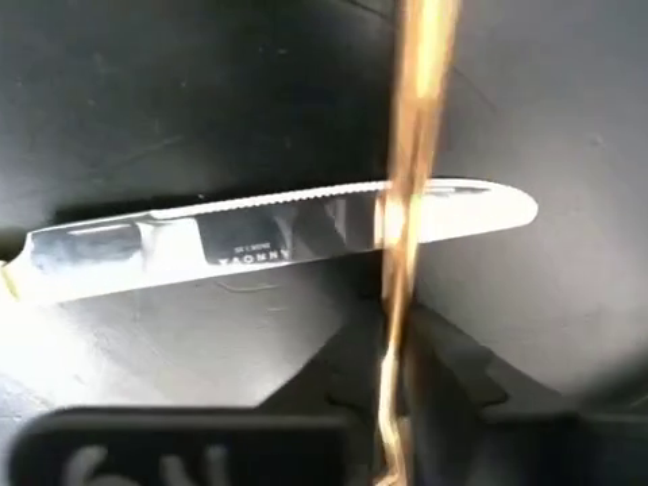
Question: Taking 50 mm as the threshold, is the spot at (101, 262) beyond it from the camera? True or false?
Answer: True

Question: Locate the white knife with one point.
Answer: (253, 240)

